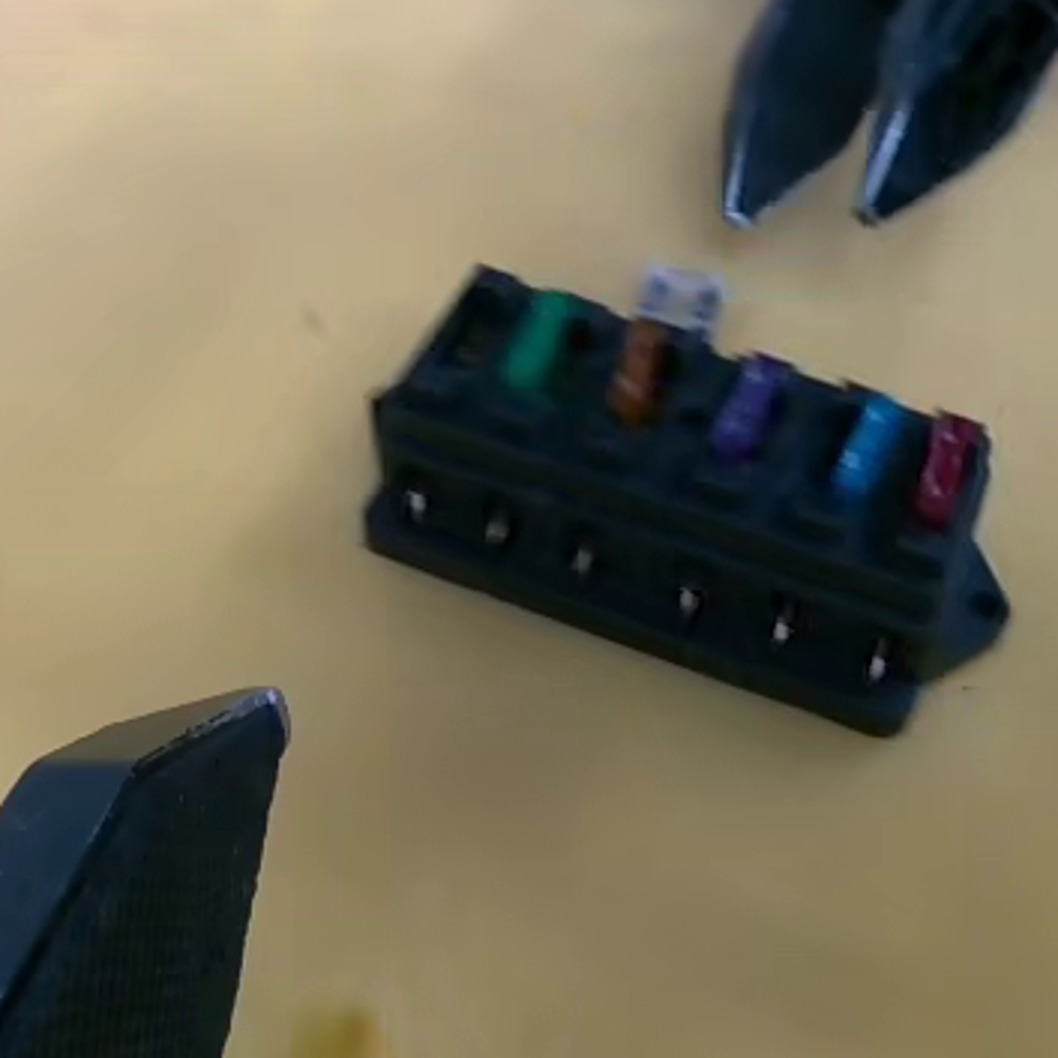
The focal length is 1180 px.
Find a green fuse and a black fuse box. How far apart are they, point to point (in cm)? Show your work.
Green fuse: at (540, 337), depth ≈ 18.0 cm
Black fuse box: at (822, 594), depth ≈ 17.1 cm
Gap in the image plane ≈ 5.7 cm
Depth gap = 18.0 - 17.1 = 0.9 cm
Total distance = √(gap in the image plane² + depth gap²) = √(5.7² + 0.9²) = 5.8 cm
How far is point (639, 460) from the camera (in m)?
0.174
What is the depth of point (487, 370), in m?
0.181
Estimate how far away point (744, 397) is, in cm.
17.5
